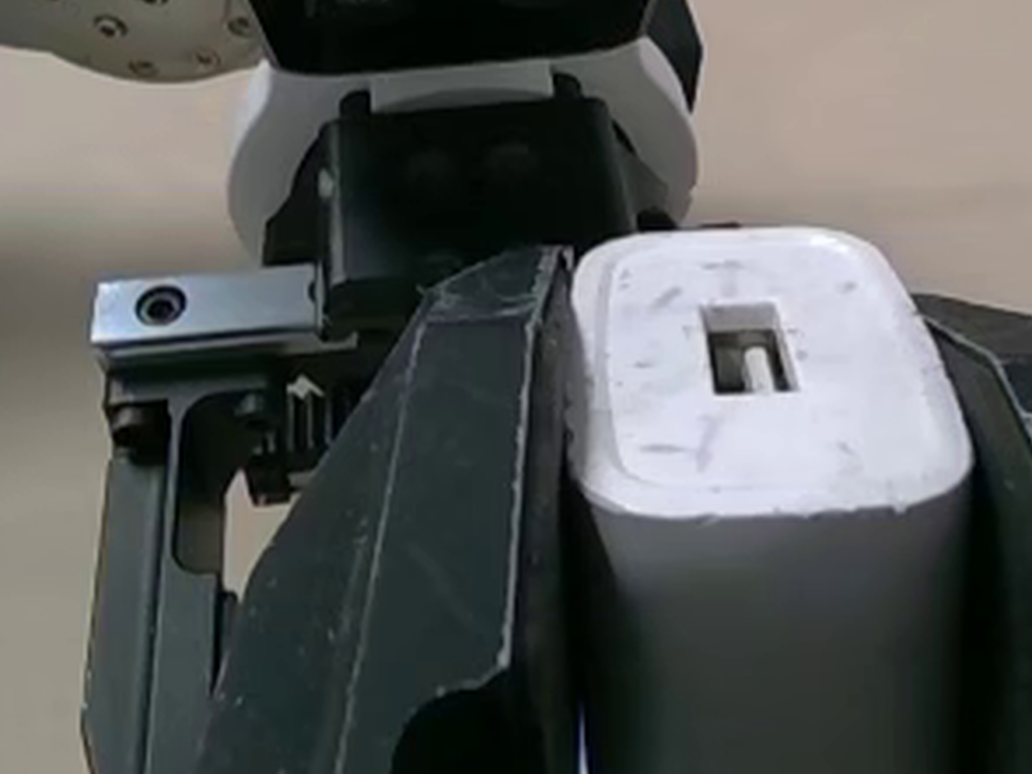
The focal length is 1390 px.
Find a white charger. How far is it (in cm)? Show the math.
Location: (774, 457)
Edges: (585, 605), (956, 605)
Apparent span = 956 - 585 = 371 px
Real span ≈ 2.0 cm
Depth = focal length * real span / apparent span = 1390 * 2.0 / 371 = 7.5 cm
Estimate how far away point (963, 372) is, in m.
0.082
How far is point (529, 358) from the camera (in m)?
0.078
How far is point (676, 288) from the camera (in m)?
0.089
